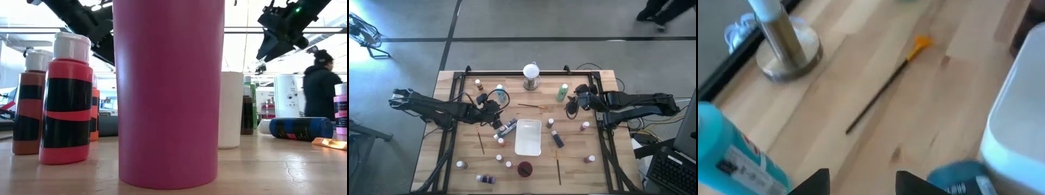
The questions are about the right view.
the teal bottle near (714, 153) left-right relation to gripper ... left
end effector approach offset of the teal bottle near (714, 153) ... 0.056 metres
